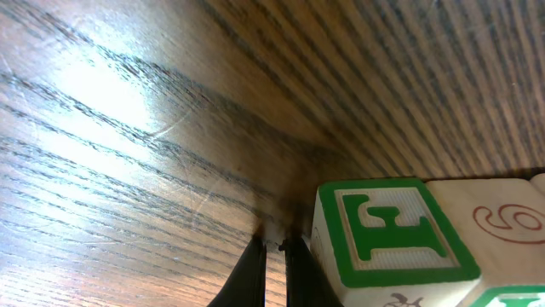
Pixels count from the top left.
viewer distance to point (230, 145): 0.067 m.
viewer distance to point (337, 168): 0.074 m.
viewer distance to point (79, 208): 0.079 m.
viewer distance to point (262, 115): 0.062 m.
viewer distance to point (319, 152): 0.070 m.
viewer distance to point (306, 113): 0.063 m.
